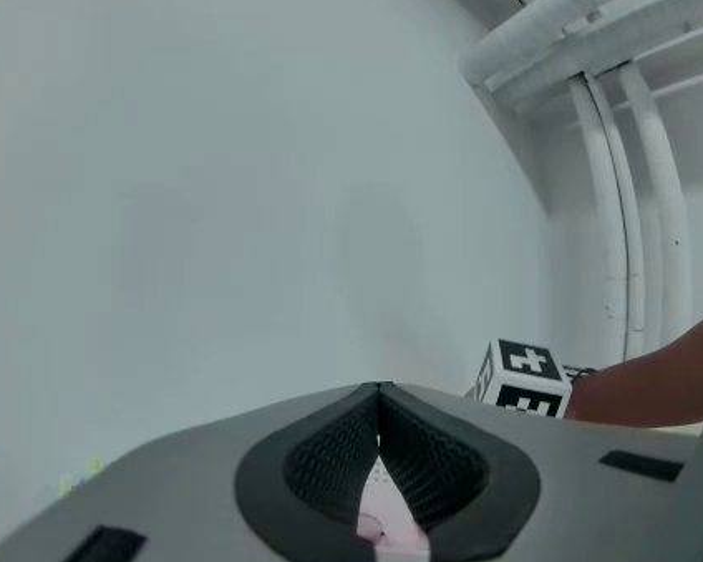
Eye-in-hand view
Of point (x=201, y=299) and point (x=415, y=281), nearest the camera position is point (x=201, y=299).
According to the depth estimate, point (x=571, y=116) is 751 millimeters from the camera.
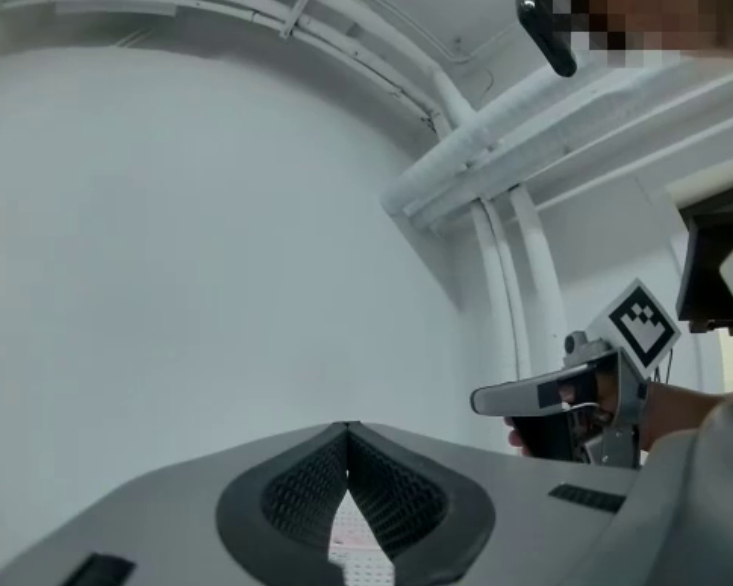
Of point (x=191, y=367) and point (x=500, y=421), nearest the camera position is point (x=191, y=367).
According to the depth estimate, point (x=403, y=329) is 923 millimeters from the camera.
